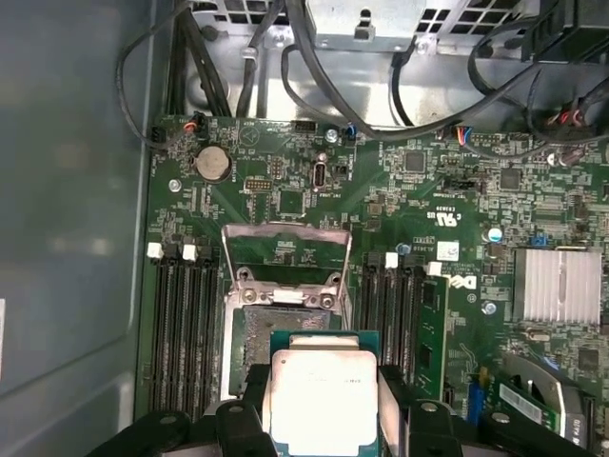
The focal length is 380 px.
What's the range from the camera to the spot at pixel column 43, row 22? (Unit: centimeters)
13.4 cm
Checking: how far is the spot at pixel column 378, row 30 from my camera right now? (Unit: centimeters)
15.1 cm
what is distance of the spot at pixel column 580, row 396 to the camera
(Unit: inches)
6.2 in
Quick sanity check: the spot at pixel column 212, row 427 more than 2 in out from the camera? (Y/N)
Y
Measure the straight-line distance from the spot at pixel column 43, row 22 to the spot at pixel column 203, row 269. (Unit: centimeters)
13.9 cm
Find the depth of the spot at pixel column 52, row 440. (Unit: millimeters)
162 mm
